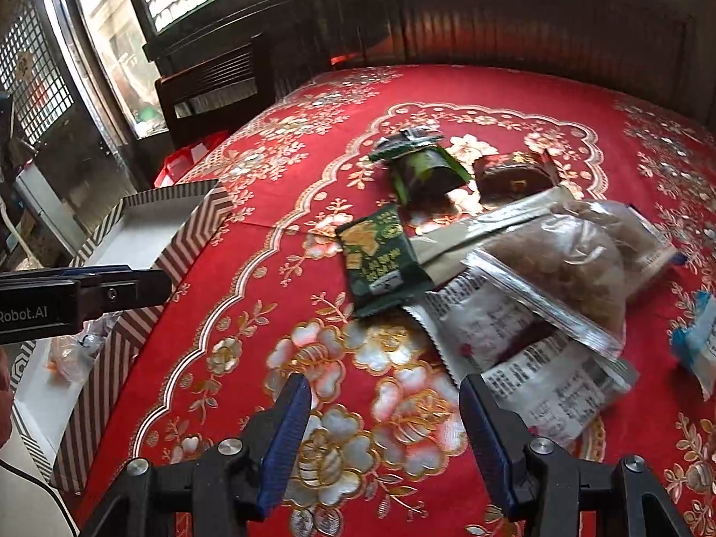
Question: Order the green-and-black snack packet at (x=384, y=273) and the red embroidered cloth at (x=387, y=523) by distance to the camera: which is closest? Format: JSON
Answer: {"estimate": "red embroidered cloth"}

Question: How wide does the hand have to open to take the green-and-black snack packet at (x=384, y=273) in meters? Format: JSON
Answer: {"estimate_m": 0.048}

Question: How far is the green-and-black snack packet at (x=384, y=273) away from the red embroidered cloth at (x=387, y=523) in meters? Format: JSON
Answer: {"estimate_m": 0.148}

